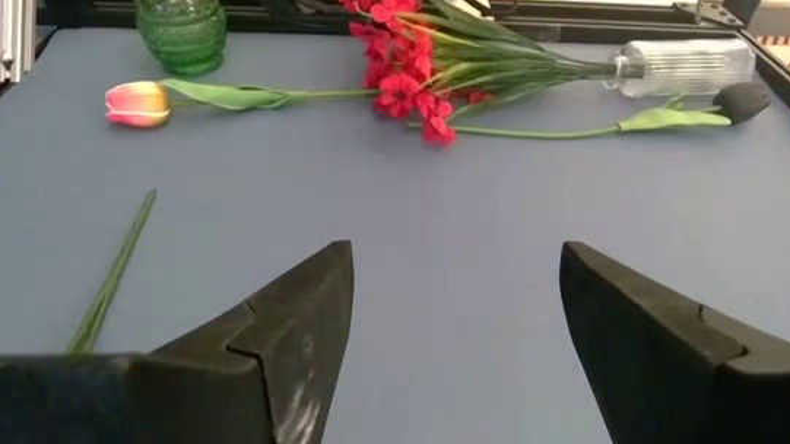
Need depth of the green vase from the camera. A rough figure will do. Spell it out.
forty centimetres
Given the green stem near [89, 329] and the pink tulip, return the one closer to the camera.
the green stem
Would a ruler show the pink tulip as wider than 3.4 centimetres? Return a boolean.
true
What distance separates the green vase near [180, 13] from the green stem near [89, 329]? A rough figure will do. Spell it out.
twenty-seven centimetres
